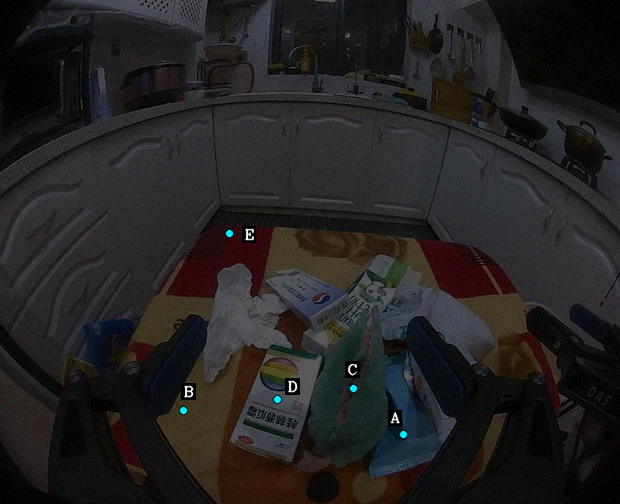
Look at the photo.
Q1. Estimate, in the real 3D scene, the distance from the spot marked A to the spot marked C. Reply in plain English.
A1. Around 6.5 cm.

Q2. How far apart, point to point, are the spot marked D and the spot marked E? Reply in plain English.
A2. About 30.5 cm, straight-line.

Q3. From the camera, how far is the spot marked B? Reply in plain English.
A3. I'd estimate 16.9 cm.

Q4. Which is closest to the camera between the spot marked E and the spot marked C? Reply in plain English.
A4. Looks like the spot marked C.

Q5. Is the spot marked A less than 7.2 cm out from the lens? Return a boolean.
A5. false

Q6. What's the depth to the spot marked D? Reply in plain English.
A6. Around 16.8 cm.

